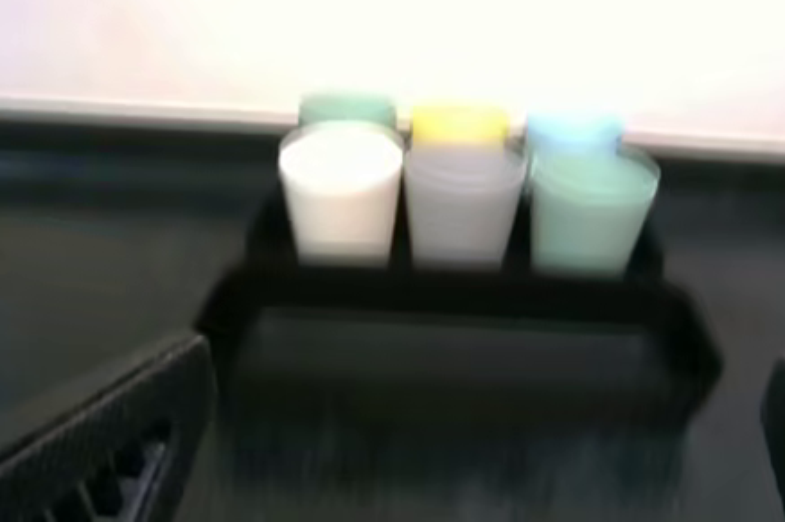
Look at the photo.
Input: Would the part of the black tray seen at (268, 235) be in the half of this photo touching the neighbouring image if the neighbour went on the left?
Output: yes
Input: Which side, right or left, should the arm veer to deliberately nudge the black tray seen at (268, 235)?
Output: left
